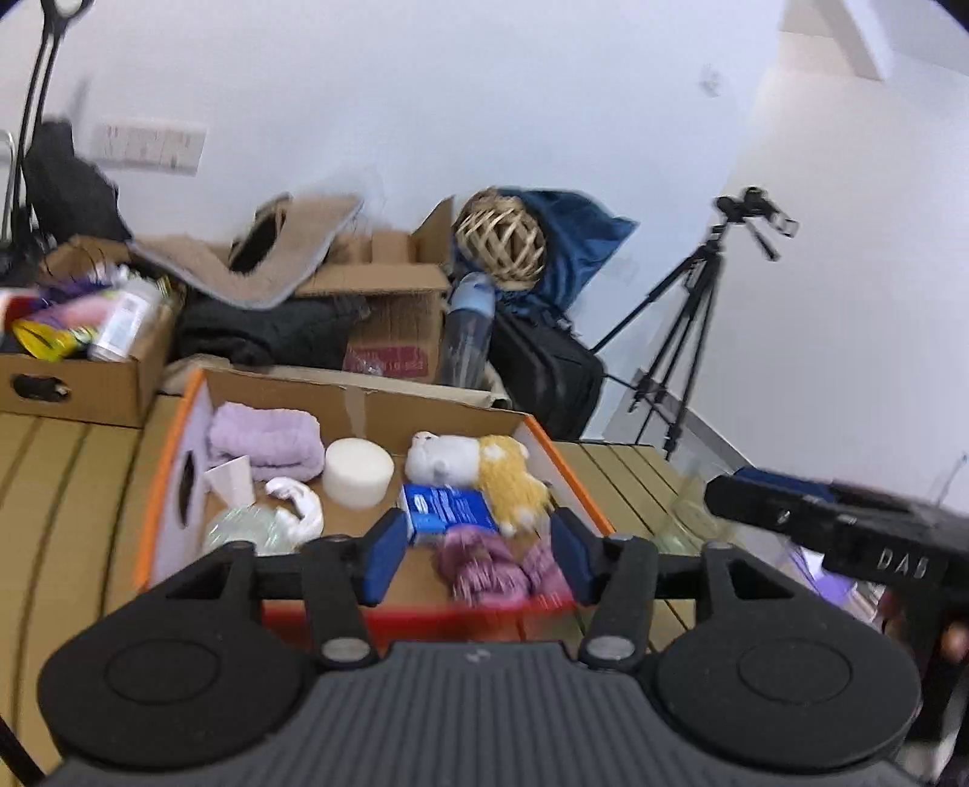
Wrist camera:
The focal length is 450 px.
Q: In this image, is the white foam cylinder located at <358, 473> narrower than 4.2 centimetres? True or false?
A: False.
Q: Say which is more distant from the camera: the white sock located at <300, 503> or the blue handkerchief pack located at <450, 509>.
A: The blue handkerchief pack is further away.
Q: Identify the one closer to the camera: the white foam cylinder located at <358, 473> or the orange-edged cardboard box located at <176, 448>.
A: Pretty sure it's the orange-edged cardboard box.
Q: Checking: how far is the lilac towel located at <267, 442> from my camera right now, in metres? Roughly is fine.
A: 0.34 metres from the camera.
